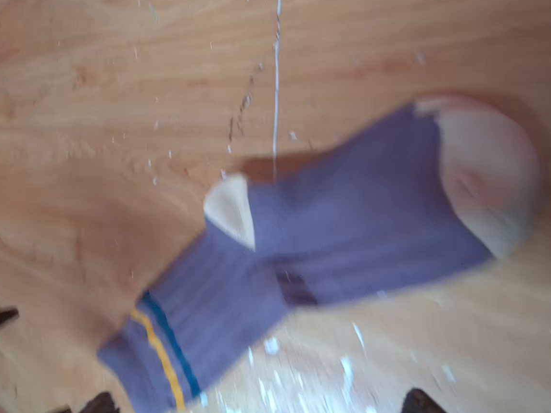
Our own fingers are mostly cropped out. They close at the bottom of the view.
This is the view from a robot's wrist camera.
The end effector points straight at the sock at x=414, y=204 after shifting 3.2 inches right and 0.8 inches up.
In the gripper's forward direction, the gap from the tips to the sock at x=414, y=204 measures 3.6 inches.
